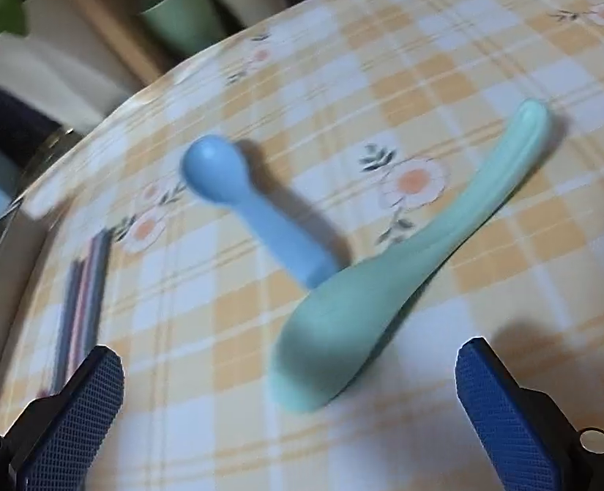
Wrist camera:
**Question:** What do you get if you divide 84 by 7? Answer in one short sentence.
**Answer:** 84 divided by 7 is 12.

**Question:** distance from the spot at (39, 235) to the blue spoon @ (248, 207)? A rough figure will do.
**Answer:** 268 millimetres.

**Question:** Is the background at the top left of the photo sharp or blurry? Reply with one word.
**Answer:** Blurry

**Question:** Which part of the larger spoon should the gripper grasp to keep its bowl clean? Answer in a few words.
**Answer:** Its long handle

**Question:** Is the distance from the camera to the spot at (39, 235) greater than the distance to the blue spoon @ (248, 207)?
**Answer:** Yep.

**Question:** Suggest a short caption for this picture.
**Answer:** Two spoons on a checked floral tablecloth

